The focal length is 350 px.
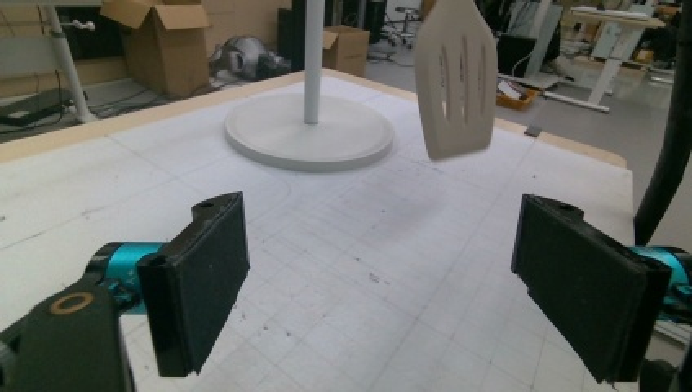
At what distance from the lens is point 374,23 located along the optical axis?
12.843 feet

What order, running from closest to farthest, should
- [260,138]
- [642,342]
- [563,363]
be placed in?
[642,342]
[563,363]
[260,138]

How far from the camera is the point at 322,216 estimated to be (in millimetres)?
304

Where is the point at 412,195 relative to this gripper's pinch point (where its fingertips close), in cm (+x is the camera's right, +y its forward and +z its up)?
(5.5, 23.4, 0.6)

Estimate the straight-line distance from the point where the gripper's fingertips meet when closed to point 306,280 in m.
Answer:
0.15

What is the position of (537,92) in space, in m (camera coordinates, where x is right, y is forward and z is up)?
(1.665, 3.028, 0.879)

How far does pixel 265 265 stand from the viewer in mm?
250

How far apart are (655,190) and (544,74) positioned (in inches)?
156.16

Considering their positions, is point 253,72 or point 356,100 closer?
point 356,100

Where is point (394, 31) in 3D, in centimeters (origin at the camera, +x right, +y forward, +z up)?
(61.2, 435.2, 200.6)

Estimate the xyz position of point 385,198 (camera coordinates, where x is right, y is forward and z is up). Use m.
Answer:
(0.039, 0.336, -0.004)

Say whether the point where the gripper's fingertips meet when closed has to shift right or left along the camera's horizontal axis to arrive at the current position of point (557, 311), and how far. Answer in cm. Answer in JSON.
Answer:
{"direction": "right", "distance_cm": 3.9}

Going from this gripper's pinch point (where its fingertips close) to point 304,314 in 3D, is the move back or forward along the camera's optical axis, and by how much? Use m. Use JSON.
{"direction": "forward", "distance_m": 0.107}

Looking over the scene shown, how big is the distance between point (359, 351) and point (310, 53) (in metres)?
0.32

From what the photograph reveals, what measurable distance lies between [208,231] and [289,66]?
2539 millimetres

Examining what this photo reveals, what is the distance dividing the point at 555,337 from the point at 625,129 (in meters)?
3.19

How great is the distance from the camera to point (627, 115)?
294.8cm

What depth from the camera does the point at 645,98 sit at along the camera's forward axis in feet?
11.45

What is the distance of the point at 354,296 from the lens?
23.6cm

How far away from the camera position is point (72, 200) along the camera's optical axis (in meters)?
0.29

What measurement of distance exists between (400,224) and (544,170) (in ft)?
0.75

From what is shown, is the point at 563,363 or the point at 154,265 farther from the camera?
the point at 563,363

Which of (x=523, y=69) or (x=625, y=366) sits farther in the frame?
(x=523, y=69)

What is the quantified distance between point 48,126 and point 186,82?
757 mm

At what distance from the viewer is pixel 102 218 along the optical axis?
27.4 cm

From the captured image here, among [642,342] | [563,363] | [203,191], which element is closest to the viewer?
[642,342]

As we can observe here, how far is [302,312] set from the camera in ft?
0.72
